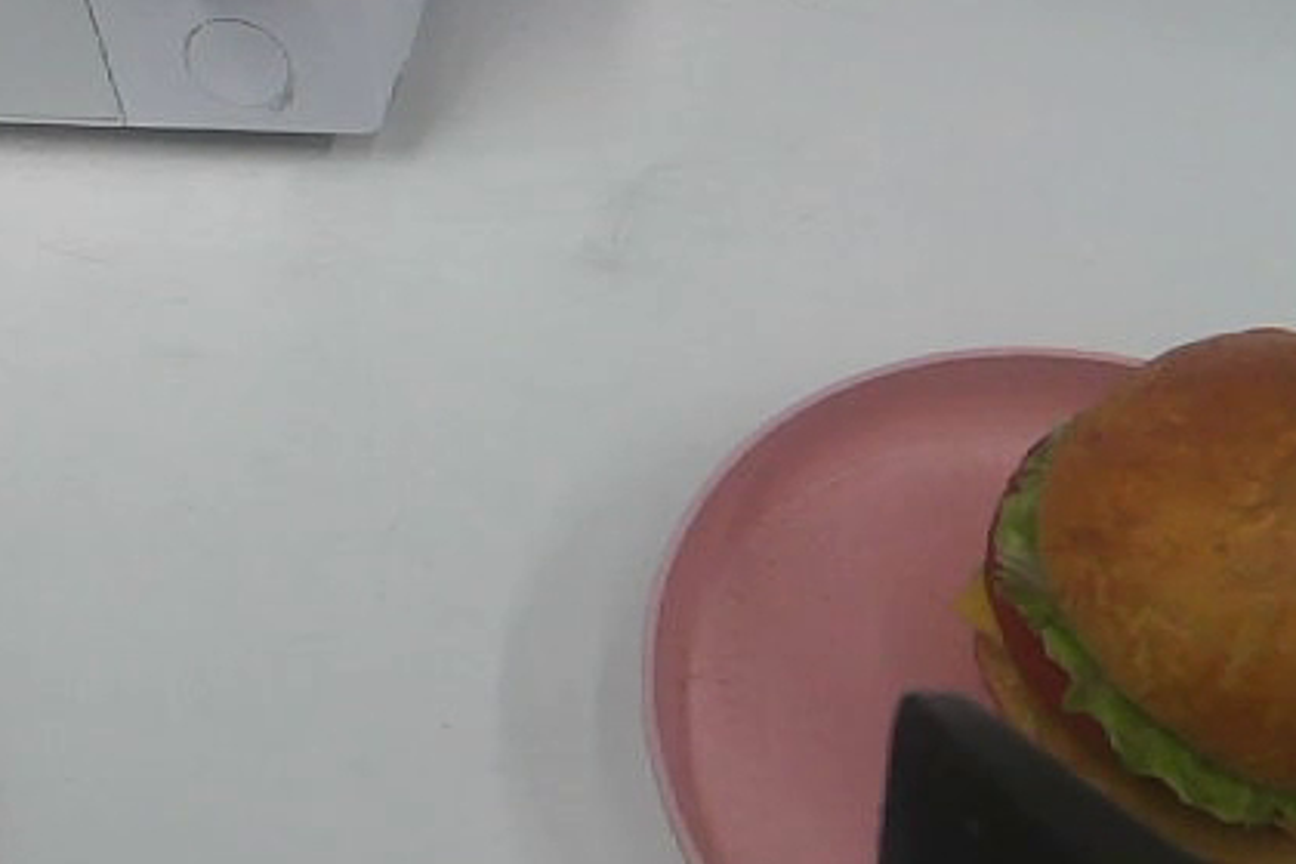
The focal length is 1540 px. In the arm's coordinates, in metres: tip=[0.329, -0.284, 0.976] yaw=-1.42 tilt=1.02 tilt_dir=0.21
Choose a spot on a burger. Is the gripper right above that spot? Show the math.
Burger: at (1223, 609)
Where the gripper would land: below the picture
Gap right in the picture ≈ 0.137 m
Gap up in the picture ≈ 0.095 m
Picture right, in the arm's axes = (cos(yaw), sin(yaw)) = (cos(-1.42), sin(-1.42)) = (0.150, -0.989)
Picture up, in the arm's axes = (-sin(yaw), cos(yaw)) = (0.989, 0.150)
Move = gap right × picture right + gap up × picture up = 0.137 × (0.150, -0.989) + 0.095 × (0.989, 0.150) = (0.115, -0.121) m
New position = tip + move = (0.329, -0.284) + (0.115, -0.121) = (0.444, -0.405) m
Length of the move = √(0.115² + (-0.121)²) = 0.167 m
Lined up (within 0.02 m)? 0.167 ≥ 0.02, so no
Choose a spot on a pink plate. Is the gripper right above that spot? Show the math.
Pink plate: at (810, 643)
Where the gripper would land: below the picture
Gap right in the picture ≈ 0.078 m
Gap up in the picture ≈ 0.137 m
Picture right, in the arm's axes = (cos(yaw), sin(yaw)) = (cos(-1.42), sin(-1.42)) = (0.150, -0.989)
Picture up, in the arm's axes = (-sin(yaw), cos(yaw)) = (0.989, 0.150)
Move = gap right × picture right + gap up × picture up = 0.078 × (0.150, -0.989) + 0.137 × (0.989, 0.150) = (0.147, -0.057) m
New position = tip + move = (0.329, -0.284) + (0.147, -0.057) = (0.476, -0.341) m
Length of the move = √(0.147² + (-0.057)²) = 0.158 m
Lined up (within 0.02 m)? 0.158 ≥ 0.02, so no
